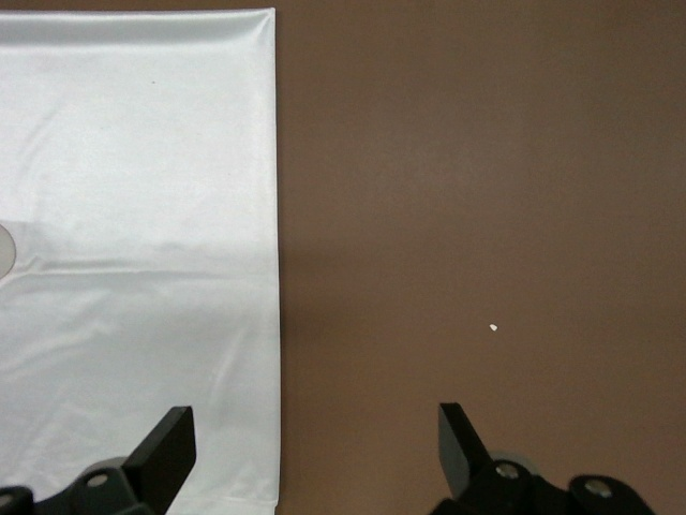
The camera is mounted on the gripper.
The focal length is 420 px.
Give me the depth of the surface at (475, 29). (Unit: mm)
516 mm.
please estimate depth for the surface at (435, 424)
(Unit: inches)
22.9 in.
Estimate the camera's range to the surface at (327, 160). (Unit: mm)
540 mm.
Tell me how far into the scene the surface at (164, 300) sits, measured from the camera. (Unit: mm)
566 mm.
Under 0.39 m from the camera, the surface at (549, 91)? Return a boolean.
False
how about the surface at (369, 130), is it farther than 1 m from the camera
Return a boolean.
False
